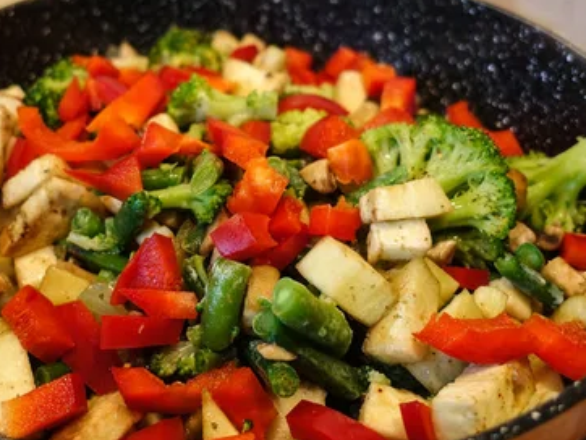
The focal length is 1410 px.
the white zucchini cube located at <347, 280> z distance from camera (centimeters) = 47.5
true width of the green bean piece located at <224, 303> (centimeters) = 1.2
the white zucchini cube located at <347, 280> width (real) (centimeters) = 1.7
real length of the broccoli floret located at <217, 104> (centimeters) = 4.3
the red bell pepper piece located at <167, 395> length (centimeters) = 3.8
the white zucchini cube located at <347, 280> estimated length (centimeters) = 3.3
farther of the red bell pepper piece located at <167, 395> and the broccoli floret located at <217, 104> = broccoli floret
